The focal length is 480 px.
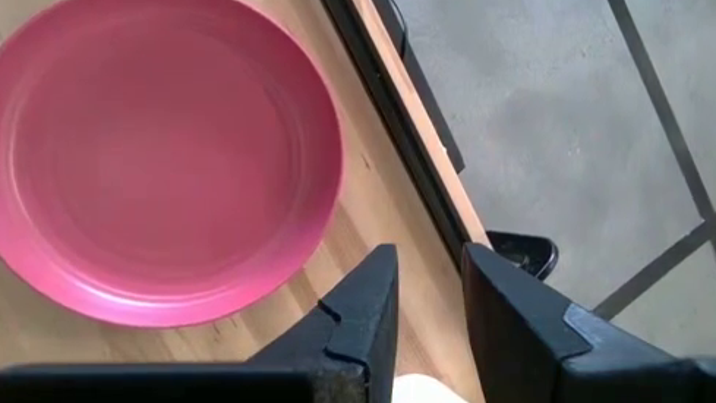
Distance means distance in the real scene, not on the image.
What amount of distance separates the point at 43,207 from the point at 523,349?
1.225ft

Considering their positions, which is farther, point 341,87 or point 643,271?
point 643,271

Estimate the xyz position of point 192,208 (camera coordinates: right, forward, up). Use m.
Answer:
(-0.128, 0.380, -0.005)

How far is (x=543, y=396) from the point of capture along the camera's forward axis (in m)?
0.064

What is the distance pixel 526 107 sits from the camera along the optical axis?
1.470 meters

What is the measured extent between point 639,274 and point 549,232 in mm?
406

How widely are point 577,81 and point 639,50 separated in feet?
1.026

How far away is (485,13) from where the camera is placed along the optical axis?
1.432m

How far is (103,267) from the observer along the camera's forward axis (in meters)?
0.359

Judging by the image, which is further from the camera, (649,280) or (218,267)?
(649,280)

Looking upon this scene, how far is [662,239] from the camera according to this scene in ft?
5.314

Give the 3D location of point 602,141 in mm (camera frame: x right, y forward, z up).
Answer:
(834, 1551, 204)

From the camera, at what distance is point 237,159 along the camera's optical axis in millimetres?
390

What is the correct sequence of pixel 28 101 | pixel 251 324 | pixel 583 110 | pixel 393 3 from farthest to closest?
pixel 583 110, pixel 393 3, pixel 251 324, pixel 28 101

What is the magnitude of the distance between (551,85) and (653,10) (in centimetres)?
56.9

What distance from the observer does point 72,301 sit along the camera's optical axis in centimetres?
33.3

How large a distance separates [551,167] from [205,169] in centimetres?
133.9

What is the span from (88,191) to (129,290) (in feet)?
0.260

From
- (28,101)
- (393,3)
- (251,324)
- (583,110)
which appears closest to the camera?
(28,101)

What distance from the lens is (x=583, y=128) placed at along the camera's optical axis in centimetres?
153.1

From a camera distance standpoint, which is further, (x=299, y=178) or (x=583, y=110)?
(x=583, y=110)

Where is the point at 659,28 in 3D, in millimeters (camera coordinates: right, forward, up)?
(1110, 1636, 635)

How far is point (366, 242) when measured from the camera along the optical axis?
425 millimetres
